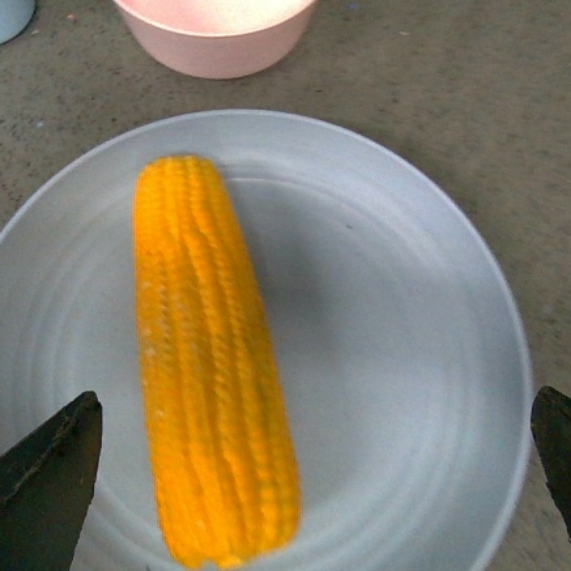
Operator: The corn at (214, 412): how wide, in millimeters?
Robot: approximately 48 mm
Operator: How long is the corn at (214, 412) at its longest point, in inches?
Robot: approximately 6.0 in
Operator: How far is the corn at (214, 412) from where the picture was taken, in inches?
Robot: approximately 6.8 in
